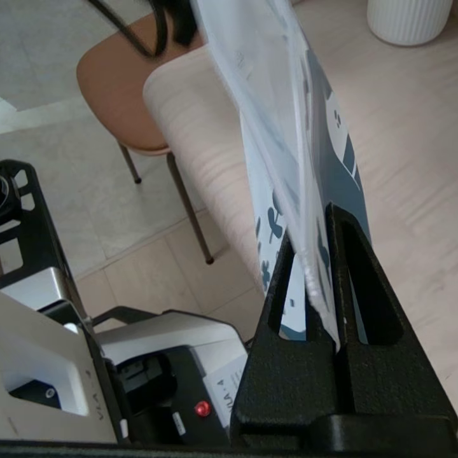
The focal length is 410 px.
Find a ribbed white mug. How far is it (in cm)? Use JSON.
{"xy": [407, 21], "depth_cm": 44.3}
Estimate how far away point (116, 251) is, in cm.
127.6
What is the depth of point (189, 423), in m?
0.770
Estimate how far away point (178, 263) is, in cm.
122.8
